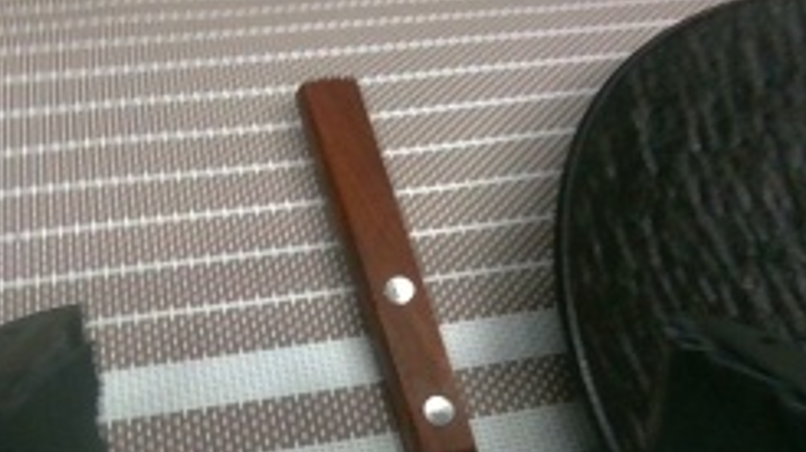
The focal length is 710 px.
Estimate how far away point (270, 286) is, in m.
0.162
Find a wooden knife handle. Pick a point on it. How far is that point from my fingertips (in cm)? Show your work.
Where the fingertips would meet: at (368, 372), depth ≈ 11.4 cm
Wooden knife handle: at (401, 322), depth ≈ 14.7 cm
Forward = object depth − fingertip depth = 14.7 − 11.4 = 3.3 cm
Right of the fingertips ≈ 1.0 cm
Down from the fingertips ≈ -0.8 cm
Total distance = √(forward² + right² + down²) = √(3.3² + 1.0² + (-0.8)²) = 3.5 cm
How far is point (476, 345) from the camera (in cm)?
15.8
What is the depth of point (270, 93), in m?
0.191
